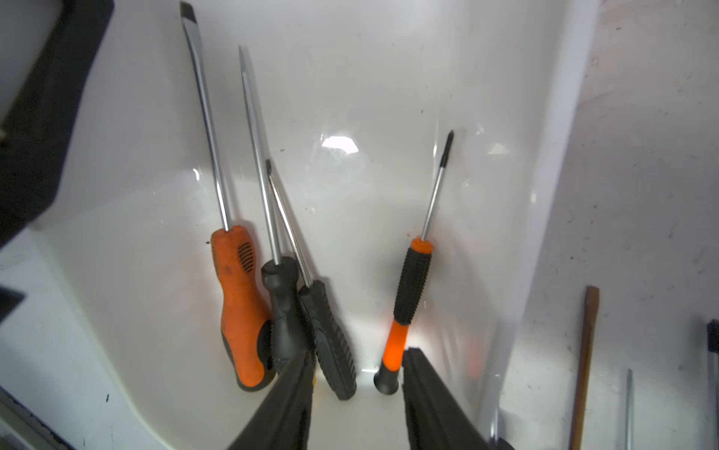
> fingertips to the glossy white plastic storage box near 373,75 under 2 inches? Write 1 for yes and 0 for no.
0
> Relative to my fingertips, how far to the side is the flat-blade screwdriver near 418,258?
Right 1.2 inches
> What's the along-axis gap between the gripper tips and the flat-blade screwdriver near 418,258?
1.8 inches
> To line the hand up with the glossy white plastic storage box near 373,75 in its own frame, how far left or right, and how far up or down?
Right 0.3 inches and up 3.6 inches
